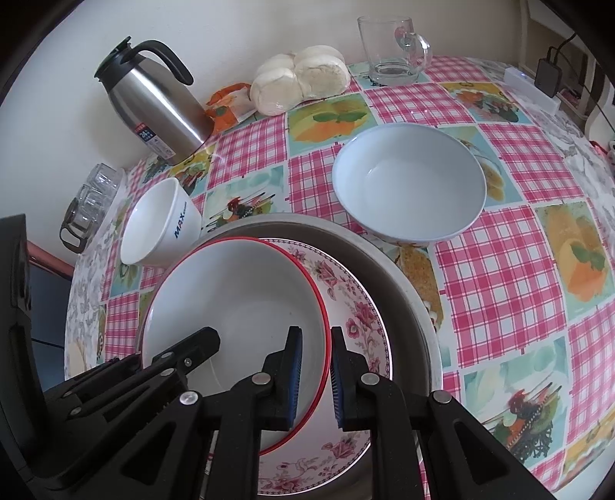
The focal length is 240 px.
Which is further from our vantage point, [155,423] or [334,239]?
[334,239]

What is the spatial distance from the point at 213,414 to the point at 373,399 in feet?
0.179

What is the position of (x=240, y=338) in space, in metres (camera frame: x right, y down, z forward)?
(-0.052, 0.049, 0.162)

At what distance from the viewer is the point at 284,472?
0.112 meters

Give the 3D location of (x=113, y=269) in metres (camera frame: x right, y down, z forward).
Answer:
(-0.379, -0.004, 0.332)

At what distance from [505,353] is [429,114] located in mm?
273

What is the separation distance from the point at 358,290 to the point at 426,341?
1.94 inches

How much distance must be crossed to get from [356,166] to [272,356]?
153 mm

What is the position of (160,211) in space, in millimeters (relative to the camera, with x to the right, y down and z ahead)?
(-210, -82, 270)

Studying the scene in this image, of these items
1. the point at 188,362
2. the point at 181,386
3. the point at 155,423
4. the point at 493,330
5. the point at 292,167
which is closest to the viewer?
the point at 155,423

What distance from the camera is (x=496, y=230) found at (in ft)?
0.524

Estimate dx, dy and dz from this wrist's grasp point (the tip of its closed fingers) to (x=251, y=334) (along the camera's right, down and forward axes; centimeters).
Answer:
(-4.5, 0.9, 3.3)

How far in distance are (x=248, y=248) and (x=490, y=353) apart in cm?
18.9

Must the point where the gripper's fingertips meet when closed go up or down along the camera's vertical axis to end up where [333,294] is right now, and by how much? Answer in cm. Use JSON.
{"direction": "up", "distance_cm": 2.1}

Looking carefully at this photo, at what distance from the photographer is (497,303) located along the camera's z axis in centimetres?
14.4

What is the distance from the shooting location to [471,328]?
0.146 meters

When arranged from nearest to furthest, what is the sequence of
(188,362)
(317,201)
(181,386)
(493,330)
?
(181,386)
(188,362)
(493,330)
(317,201)

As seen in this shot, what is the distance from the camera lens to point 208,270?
14.0cm

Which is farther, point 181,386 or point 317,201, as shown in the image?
point 317,201

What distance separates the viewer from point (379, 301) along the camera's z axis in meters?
0.133

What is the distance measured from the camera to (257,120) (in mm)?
320

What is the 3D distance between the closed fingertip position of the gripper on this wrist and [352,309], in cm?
3.1

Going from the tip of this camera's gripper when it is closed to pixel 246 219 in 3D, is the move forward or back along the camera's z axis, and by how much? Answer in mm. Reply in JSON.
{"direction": "forward", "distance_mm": 43}

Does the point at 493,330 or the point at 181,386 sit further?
the point at 493,330

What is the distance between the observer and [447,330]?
0.153 meters

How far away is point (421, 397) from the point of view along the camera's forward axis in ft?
0.234

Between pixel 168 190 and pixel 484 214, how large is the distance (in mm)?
348
